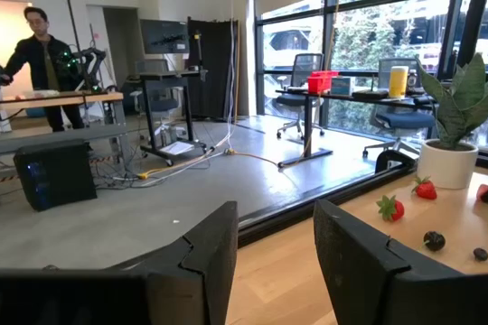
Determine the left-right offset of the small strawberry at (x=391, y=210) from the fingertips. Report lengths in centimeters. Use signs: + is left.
-20.5
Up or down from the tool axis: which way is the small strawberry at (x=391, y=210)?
down
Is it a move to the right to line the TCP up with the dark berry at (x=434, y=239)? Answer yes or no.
Yes
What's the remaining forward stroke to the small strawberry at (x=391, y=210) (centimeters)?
30.2
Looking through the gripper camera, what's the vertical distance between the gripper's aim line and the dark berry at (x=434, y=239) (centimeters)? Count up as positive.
-16.9
